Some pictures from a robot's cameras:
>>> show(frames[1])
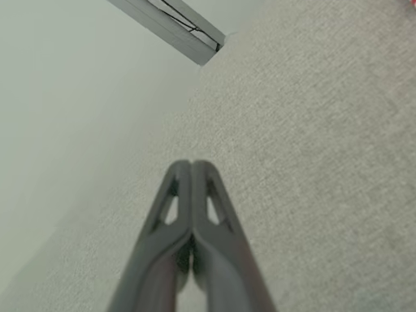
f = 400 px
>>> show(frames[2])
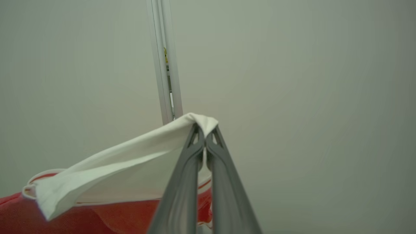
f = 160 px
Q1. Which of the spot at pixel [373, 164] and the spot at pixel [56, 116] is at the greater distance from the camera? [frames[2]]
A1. The spot at pixel [56, 116]

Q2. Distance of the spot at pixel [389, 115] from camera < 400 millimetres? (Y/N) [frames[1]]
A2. Y

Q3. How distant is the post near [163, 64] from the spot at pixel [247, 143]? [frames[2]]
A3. Roughly 404 millimetres

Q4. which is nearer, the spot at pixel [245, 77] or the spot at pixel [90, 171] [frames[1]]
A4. The spot at pixel [245, 77]

